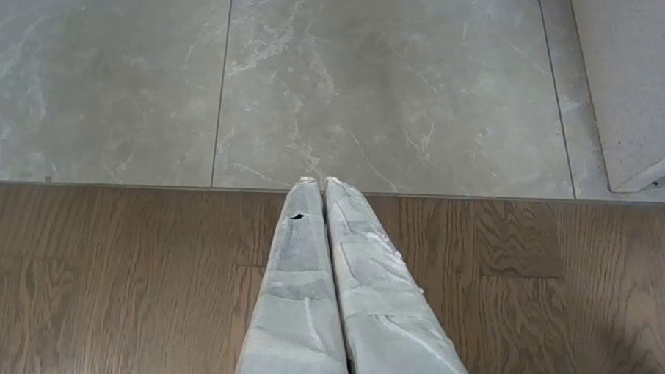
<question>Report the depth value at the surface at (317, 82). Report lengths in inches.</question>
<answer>35.3</answer>
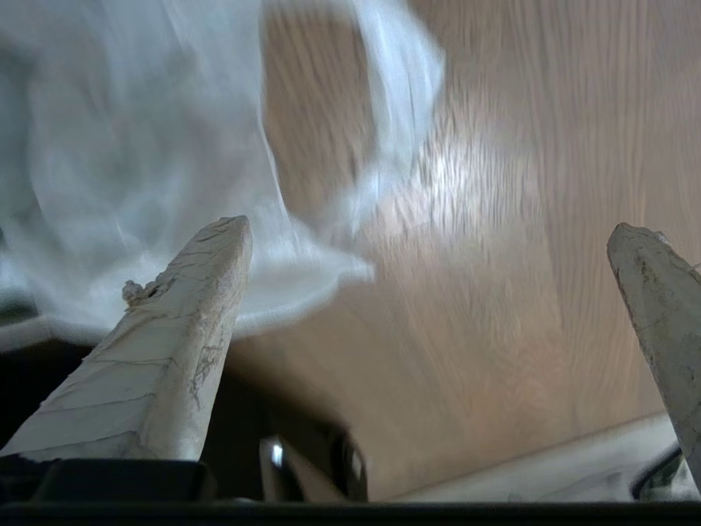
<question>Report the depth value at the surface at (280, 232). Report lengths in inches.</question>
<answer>21.8</answer>
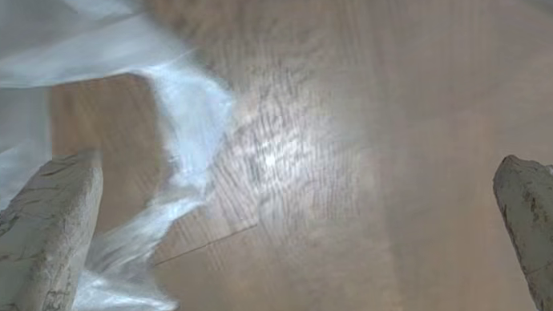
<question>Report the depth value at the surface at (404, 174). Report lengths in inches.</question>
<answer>23.0</answer>
